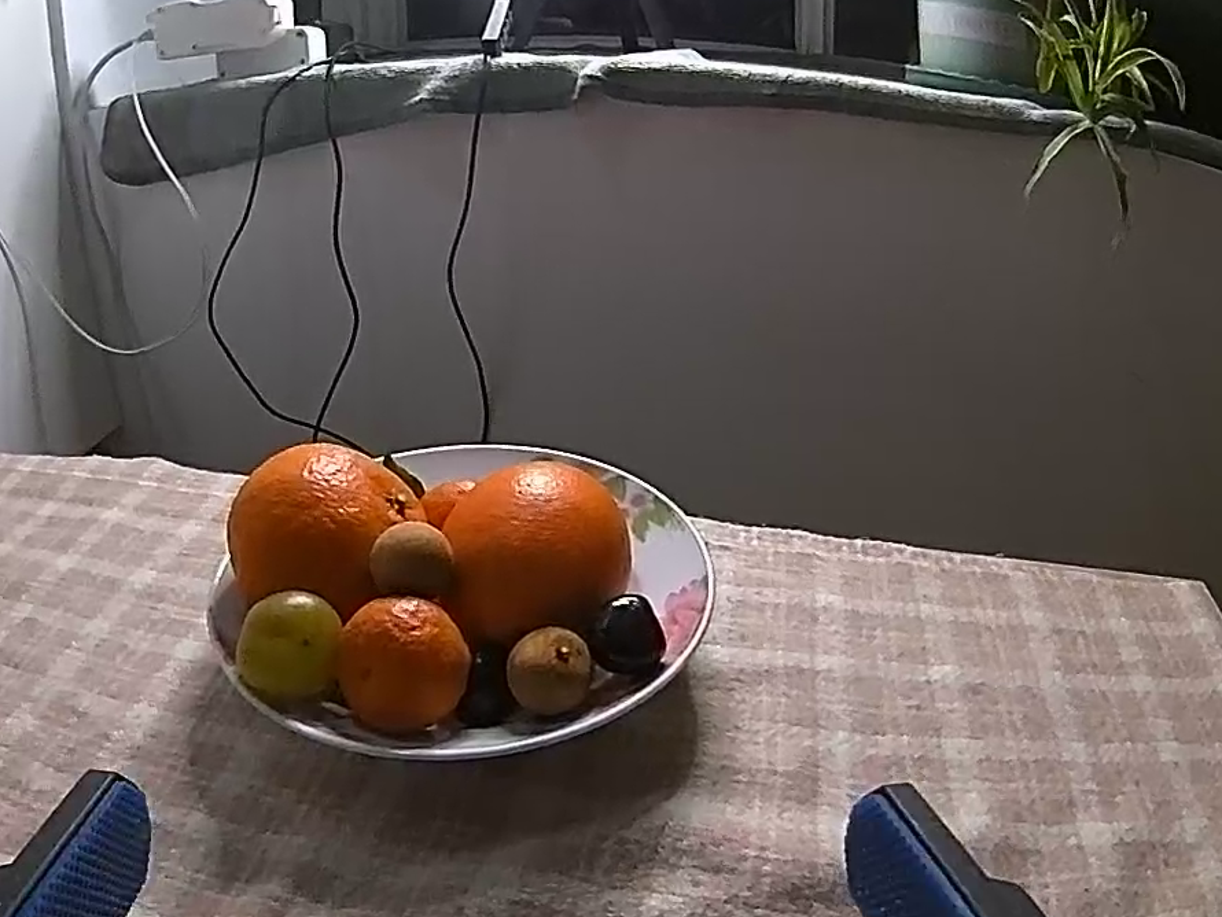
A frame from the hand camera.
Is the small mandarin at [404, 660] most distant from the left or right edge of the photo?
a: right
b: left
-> a
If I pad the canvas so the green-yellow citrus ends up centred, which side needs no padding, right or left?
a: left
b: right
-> b
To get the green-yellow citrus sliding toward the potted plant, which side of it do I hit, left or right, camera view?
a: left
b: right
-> a
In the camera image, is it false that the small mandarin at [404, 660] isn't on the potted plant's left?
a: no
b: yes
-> b
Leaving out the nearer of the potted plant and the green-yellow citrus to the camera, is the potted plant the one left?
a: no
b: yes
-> b
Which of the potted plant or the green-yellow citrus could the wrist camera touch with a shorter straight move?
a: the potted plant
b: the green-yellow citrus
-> b
